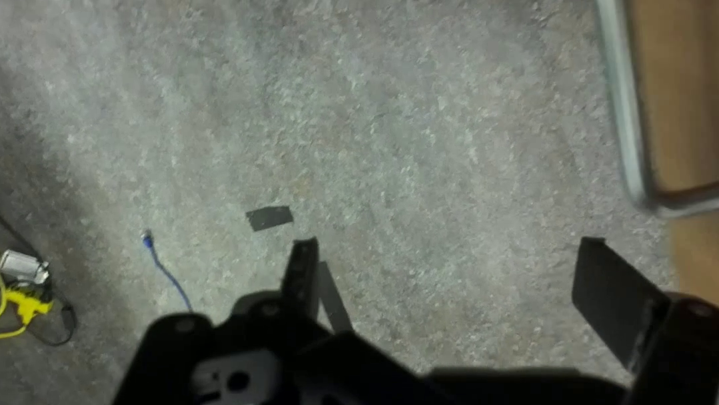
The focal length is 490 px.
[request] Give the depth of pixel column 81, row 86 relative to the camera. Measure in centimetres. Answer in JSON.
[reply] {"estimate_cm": 99.4}
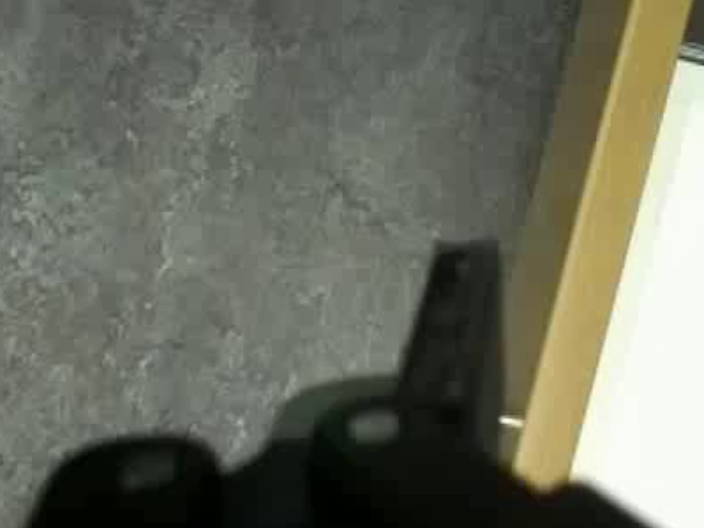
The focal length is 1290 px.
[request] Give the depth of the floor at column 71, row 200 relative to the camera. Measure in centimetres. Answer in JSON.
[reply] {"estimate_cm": 129.2}
